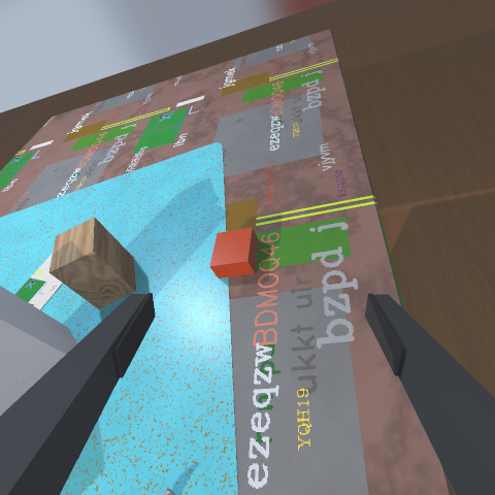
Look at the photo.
Q1. Of the block @ column 93, row 264 and the block @ column 234, row 253, which is nearer to your fingertips?
A. the block @ column 234, row 253
B. the block @ column 93, row 264
A1. A

Q2. Distance the end effector must still advance to come level with the spot at pixel column 204, row 407?
A. 30mm
B. 55mm
A2. A

Q3. In this wrist-cam shot, is the spot at pixel column 204, row 407 right of the fingers?
A. No
B. Yes
A3. A

Q4. The spot at pixel column 200, row 380 sideways from the fingers: how far?
A. 42mm to the right
B. 42mm to the left
A4. B

